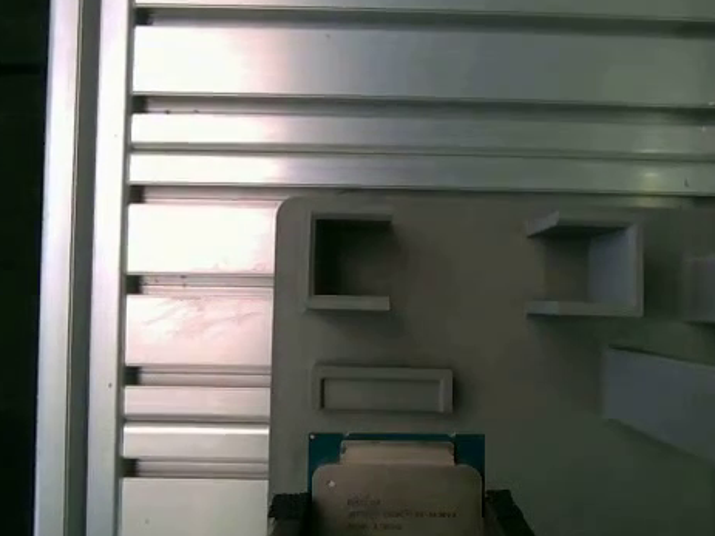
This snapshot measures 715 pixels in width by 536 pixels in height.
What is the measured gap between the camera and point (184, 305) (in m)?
0.268

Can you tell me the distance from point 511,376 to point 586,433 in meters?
0.040

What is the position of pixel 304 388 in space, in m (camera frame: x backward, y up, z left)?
(-0.259, -0.051, 0.022)

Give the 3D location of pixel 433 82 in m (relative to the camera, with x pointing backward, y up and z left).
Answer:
(-0.274, 0.083, -0.034)

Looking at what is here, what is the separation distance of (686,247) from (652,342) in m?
0.044

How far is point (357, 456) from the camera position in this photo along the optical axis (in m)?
0.154

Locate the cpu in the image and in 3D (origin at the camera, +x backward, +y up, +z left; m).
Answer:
[396,535], at (-0.149, -0.065, -0.009)

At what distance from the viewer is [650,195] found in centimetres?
27.4

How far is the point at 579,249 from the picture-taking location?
0.867ft

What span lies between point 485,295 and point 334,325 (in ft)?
0.216

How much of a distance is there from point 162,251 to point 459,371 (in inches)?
5.47

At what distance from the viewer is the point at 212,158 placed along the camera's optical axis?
272 millimetres

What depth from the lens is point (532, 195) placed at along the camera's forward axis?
10.77 inches

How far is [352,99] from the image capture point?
0.895ft

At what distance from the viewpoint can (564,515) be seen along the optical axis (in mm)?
259
